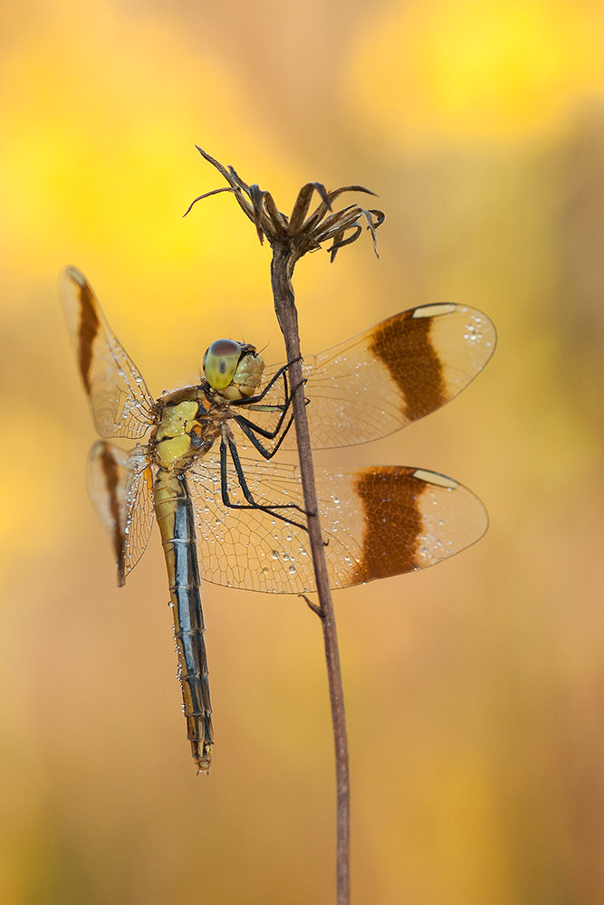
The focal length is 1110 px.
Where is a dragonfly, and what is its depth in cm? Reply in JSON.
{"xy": [267, 490], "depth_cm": 8.9}
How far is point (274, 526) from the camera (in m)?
0.087
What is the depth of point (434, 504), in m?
0.082
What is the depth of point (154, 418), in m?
0.088
